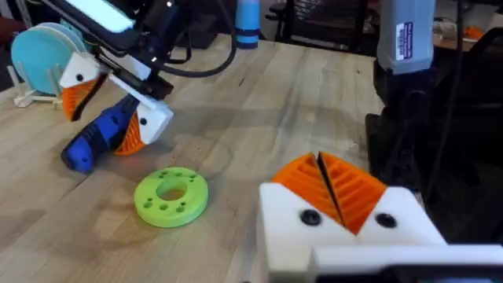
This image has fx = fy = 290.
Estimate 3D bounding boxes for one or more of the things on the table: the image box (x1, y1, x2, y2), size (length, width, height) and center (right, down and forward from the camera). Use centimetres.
1. green round disc: [134, 167, 208, 228], [8.6, 8.3, 2.0], [-9.7, 7.1, 35.5] cm

